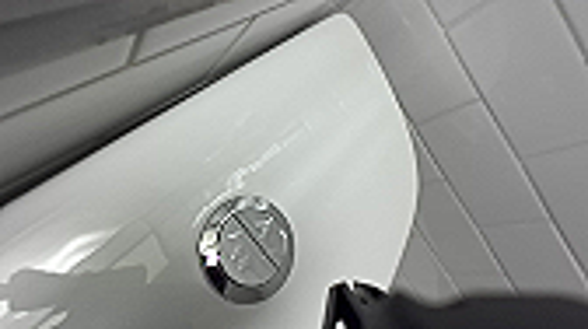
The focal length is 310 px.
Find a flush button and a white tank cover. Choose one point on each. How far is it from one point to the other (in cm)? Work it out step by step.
Flush button: at (246, 246), depth ≈ 17.5 cm
White tank cover: at (351, 159), depth ≈ 24.2 cm
Offset across the image ≈ 8.9 cm
Depth offset = 24.2 - 17.5 = 6.7 cm
Distance = √(offset across the image² + depth offset²) = √(8.9² + 6.7²) = 11.1 cm
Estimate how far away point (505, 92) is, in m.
0.290
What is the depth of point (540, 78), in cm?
26.8
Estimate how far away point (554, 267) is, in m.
0.356
